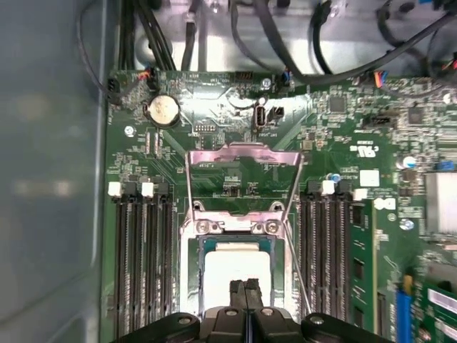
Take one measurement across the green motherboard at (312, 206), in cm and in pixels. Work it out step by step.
Physical size ≈ 23.0 cm
Opposite edges: (105, 206), (442, 206)
Size in pixels = 442 − 105 = 337 px
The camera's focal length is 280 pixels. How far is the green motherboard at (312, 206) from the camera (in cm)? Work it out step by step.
Distance from the camera = focal length × physical size / size in pixels = 280 × 23.0 / 337 = 19.1 cm
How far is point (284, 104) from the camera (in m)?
0.202
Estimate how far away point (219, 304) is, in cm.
18.0
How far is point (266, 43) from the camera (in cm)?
21.8
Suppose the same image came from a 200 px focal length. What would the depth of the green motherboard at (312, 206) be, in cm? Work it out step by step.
Distance from the camera = focal length × physical size / size in pixels = 200 × 23.0 / 337 = 13.6 cm
